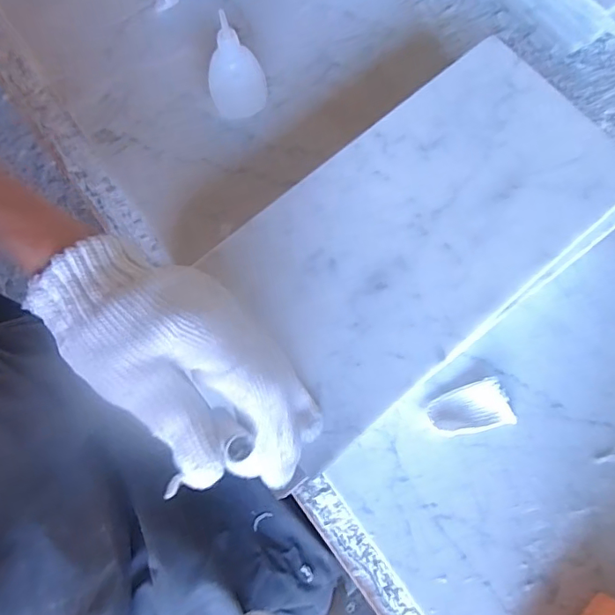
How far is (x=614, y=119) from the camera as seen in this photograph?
17.75 inches

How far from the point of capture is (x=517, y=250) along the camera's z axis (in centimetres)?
33.3

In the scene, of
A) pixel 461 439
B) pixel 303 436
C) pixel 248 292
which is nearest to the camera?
pixel 303 436

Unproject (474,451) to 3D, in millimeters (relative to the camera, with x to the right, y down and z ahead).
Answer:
(120, 104, 362)

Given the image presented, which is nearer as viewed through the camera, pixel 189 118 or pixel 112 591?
pixel 112 591

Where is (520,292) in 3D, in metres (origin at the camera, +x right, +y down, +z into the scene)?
(0.138, -0.010, 0.329)

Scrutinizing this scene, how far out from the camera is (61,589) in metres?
0.315

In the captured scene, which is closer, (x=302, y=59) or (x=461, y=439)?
(x=461, y=439)

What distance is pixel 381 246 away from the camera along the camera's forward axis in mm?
336

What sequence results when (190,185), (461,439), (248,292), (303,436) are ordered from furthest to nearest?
1. (190,185)
2. (461,439)
3. (248,292)
4. (303,436)

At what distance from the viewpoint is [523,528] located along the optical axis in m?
0.349

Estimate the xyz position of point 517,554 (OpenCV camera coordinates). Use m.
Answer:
(0.145, 0.170, 0.344)

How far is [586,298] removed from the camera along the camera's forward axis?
0.394 m

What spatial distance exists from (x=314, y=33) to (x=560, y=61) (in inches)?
8.89

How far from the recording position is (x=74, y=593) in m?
0.321

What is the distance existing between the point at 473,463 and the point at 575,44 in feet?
1.234

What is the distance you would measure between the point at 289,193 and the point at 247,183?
9.7 cm

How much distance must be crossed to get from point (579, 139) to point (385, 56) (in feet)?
0.636

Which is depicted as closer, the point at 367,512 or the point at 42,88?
the point at 367,512

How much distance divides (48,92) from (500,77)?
380mm

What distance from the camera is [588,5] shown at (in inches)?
17.09

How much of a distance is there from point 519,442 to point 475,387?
0.167 ft

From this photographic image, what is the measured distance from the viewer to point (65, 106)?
45.4cm
